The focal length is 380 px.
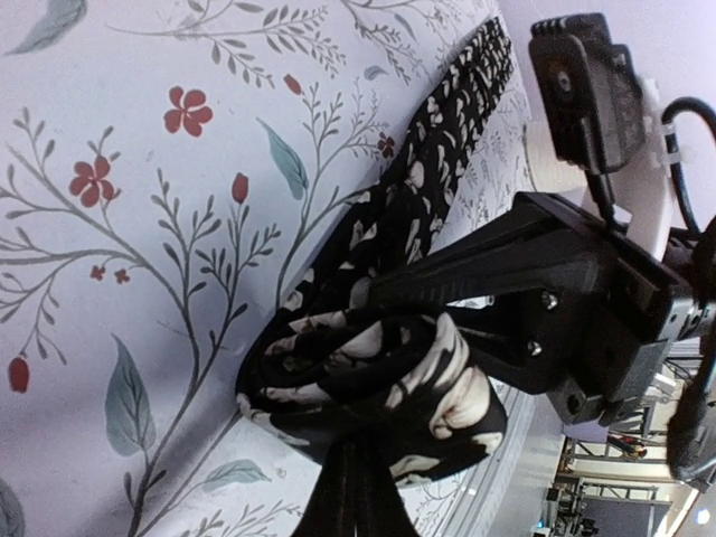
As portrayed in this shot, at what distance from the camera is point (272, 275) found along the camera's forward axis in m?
0.124

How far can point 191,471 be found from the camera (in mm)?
94

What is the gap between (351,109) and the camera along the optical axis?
161 millimetres

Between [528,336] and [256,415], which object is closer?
[256,415]

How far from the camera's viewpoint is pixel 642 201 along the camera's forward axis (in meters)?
0.130

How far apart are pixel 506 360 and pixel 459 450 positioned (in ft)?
0.198

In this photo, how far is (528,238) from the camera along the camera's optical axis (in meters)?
0.143

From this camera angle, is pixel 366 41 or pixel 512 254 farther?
pixel 366 41

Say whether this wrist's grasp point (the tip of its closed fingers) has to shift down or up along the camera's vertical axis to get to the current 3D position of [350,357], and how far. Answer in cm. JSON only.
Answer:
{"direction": "up", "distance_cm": 2.8}

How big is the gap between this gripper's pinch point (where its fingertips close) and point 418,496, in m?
0.140

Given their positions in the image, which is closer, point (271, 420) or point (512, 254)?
point (271, 420)

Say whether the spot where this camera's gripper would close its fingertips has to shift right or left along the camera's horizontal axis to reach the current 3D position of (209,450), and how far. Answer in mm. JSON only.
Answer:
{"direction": "left", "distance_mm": 44}

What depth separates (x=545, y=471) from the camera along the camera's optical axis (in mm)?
564

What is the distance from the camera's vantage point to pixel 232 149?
0.112m

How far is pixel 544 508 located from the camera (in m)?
0.608

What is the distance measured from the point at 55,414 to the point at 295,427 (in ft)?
0.199

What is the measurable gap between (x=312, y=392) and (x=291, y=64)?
4.60 inches

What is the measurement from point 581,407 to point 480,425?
0.065 meters

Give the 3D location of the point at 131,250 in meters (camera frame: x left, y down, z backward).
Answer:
(0.057, -0.003, -0.086)

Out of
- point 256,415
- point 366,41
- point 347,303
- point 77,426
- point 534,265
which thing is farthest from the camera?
point 366,41

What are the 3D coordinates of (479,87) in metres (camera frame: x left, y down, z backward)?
(-0.106, -0.150, -0.291)

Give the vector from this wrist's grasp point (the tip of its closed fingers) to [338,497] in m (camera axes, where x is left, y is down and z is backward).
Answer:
(0.004, -0.006, 0.028)

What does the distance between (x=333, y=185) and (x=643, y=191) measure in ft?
0.439

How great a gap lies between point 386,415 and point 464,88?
0.840 feet

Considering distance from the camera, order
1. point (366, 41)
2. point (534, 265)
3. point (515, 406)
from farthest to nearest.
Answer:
point (515, 406) → point (366, 41) → point (534, 265)

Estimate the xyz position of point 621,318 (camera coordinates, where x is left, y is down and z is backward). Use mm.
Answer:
(-96, 20, -114)

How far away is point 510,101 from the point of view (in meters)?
0.401
